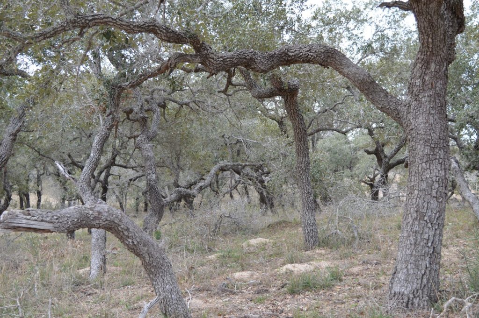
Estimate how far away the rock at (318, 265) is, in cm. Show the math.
Edge pixels: (308, 263), (331, 262)
Real size ≈ 38.3 cm
Apparent size = √((331 − 308)² + (263 − 262)²) = 23 px
Focal length ≈ 360 px
Distance = focal length × real size / apparent size = 360 × 38.3 / 23 = 599.5 cm
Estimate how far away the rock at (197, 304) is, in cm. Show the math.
Edge pixels: (188, 303), (207, 304)
Real size ≈ 25.3 cm
Apparent size = √((207 − 188)² + (304 − 303)²) = 19 px
Distance = focal length × real size / apparent size = 360 × 25.3 / 19 = 479.4 cm
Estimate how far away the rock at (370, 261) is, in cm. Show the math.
Edge pixels: (360, 261), (380, 263)
Real size ≈ 31.9 cm
Apparent size = √((380 − 360)² + (263 − 261)²) = 20 px
Distance = focal length × real size / apparent size = 360 × 31.9 / 20 = 574.2 cm
